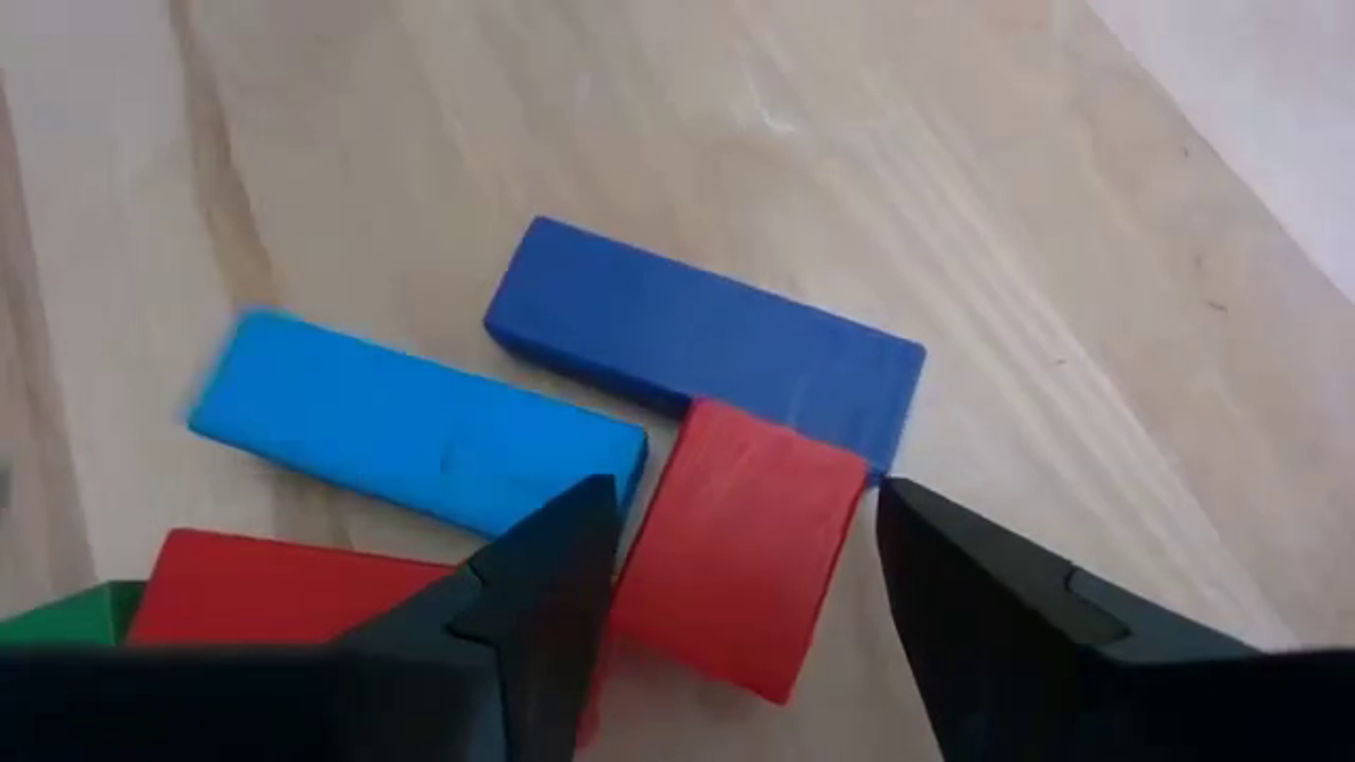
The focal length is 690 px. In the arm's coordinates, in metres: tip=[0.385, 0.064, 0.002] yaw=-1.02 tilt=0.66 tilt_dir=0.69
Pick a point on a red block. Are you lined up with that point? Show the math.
Red block: at (723, 589)
Where the gripper would land, going straight down: (746, 501)
Error right in the image ≈ -0.003 m
Error up in the image ≈ -0.013 m
Image right, in the arm's axes = (cos(yaw), sin(yaw)) = (cos(-1.02), sin(-1.02)) = (0.523, -0.852)
Image up, in the arm's axes = (-sin(yaw), cos(yaw)) = (0.852, 0.523)
Move = error right × image right + error up × image up = -0.003 × (0.523, -0.852) + (-0.013) × (0.852, 0.523) = (-0.013, -0.004) m
New position = tip + move = (0.385, 0.064) + (-0.013, -0.004) = (0.372, 0.060) m
Distance to move = √((-0.013)² + (-0.004)²) = 0.014 m
Lined up (within 0.02 m)? 0.014 < 0.02, so yes
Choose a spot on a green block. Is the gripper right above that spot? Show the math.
Green block: at (87, 621)
Where the gripper would land, going straight down: (746, 501)
Error right in the image ≈ -0.100 m
Error up in the image ≈ -0.018 m
Image right, in the arm's axes = (cos(yaw), sin(yaw)) = (cos(-1.02), sin(-1.02)) = (0.523, -0.852)
Image up, in the arm's axes = (-sin(yaw), cos(yaw)) = (0.852, 0.523)
Move = error right × image right + error up × image up = -0.100 × (0.523, -0.852) + (-0.018) × (0.852, 0.523) = (-0.068, 0.076) m
New position = tip + move = (0.385, 0.064) + (-0.068, 0.076) = (0.317, 0.140) m
Distance to move = √((-0.068)² + 0.076²) = 0.102 m
Lined up (within 0.02 m)? 0.102 ≥ 0.02, so no
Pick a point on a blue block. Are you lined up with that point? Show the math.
Blue block: at (407, 430)
Where the gripper would land, going straight down: (746, 501)
Error right in the image ≈ -0.053 m
Error up in the image ≈ 0.011 m
Image right, in the arm's axes = (cos(yaw), sin(yaw)) = (cos(-1.02), sin(-1.02)) = (0.523, -0.852)
Image up, in the arm's axes = (-sin(yaw), cos(yaw)) = (0.852, 0.523)
Move = error right × image right + error up × image up = -0.053 × (0.523, -0.852) + 0.011 × (0.852, 0.523) = (-0.018, 0.051) m
New position = tip + move = (0.385, 0.064) + (-0.018, 0.051) = (0.367, 0.115) m
Distance to move = √((-0.018)² + 0.051²) = 0.054 m
Lined up (within 0.02 m)? 0.054 ≥ 0.02, so no
